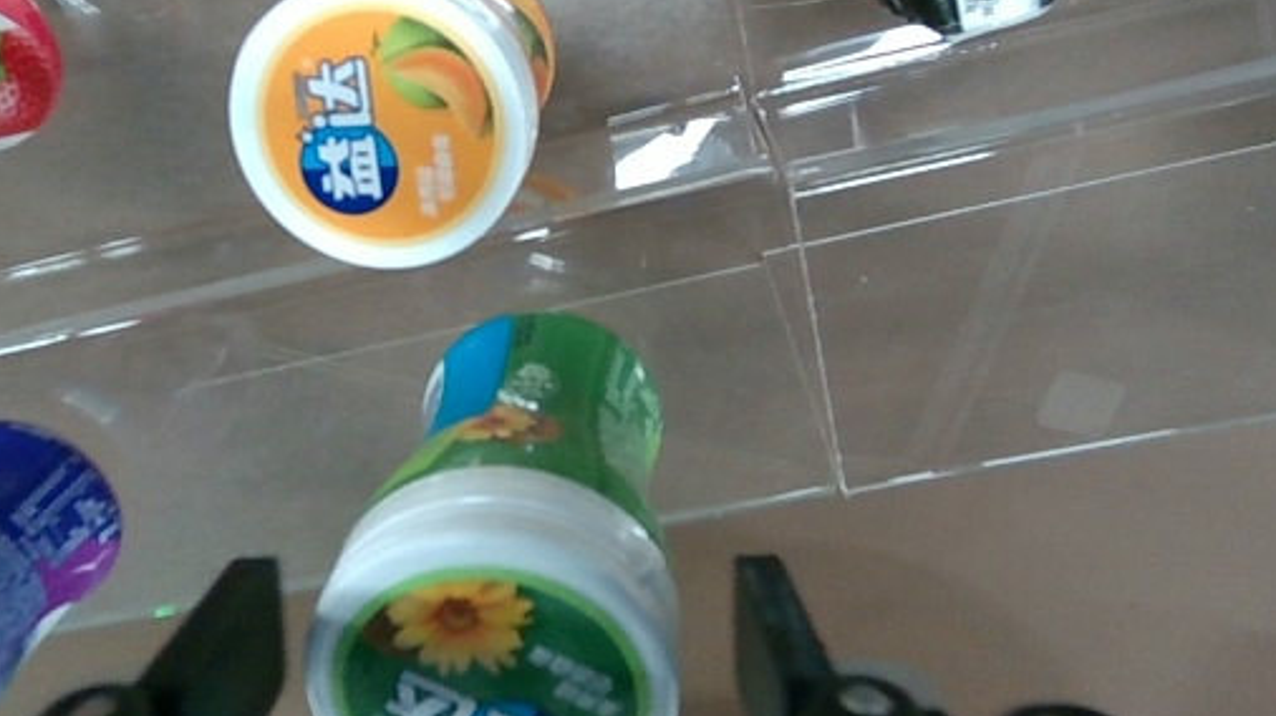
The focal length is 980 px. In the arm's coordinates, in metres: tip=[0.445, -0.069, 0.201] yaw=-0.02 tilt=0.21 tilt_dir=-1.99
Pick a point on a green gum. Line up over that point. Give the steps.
Green gum: pixel (505, 631)
Going straight down, the gripper lands at: (515, 582)
Error right in the image ≈ 0.002 m
Error up in the image ≈ 0.007 m (measured in the arm's xy plane; from this camera angle, the point appears below the landing spot)
Image right, in the arm's axes = (cos(yaw), sin(yaw)) = (cos(-0.02), sin(-0.02)) = (1.000, -0.020)
Image up, in the arm's axes = (-sin(yaw), cos(yaw)) = (0.020, 1.000)
Move = error right * image right + error up * image up = 0.002 * (1.000, -0.020) + 0.007 * (0.020, 1.000) = (0.002, 0.007) m
New position = tip + move = (0.445, -0.069) + (0.002, 0.007) = (0.447, -0.062) m
Distance to move = sqrt(0.002^2 + 0.007^2) = 0.007 m
Lined up before moving (within 0.02 m)? 0.007 < 0.02, so yes
